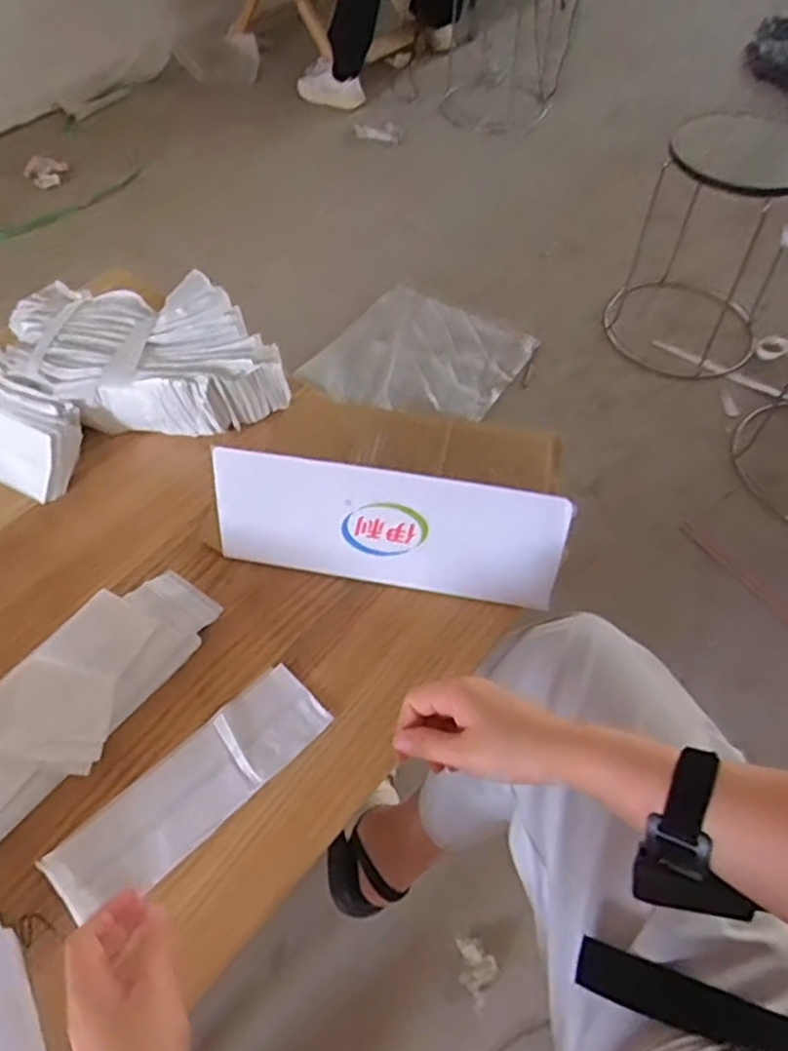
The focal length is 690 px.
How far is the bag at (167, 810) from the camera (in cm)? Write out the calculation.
Edges: (63, 903), (311, 695)
Actual span ≈ 27.3 cm
Span in the image = √((311 − 63)² + (903 − 695)²) = 324 px
Distance from the camera = focal length × actual span / span in the image = 690 × 27.3 / 324 = 58.1 cm
